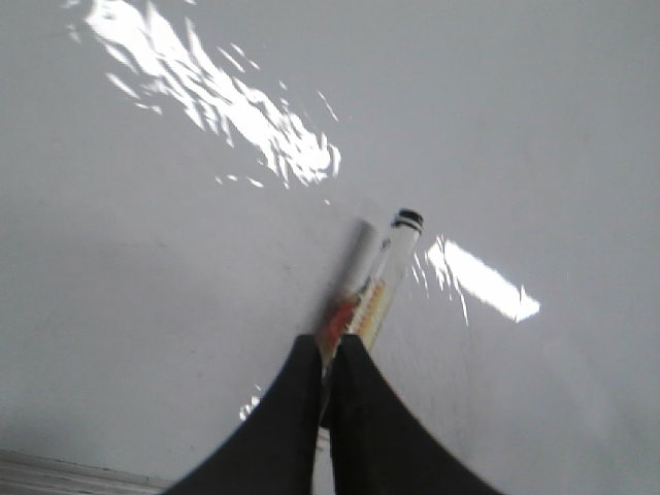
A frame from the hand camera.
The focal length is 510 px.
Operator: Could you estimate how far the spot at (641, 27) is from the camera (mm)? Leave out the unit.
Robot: 459
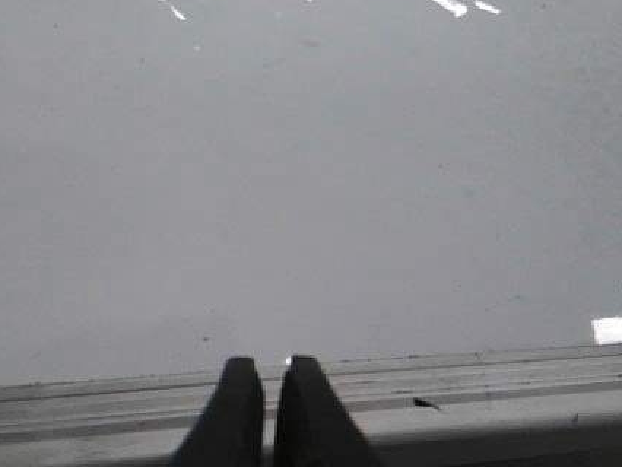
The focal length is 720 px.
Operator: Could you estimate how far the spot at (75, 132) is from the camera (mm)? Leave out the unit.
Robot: 164
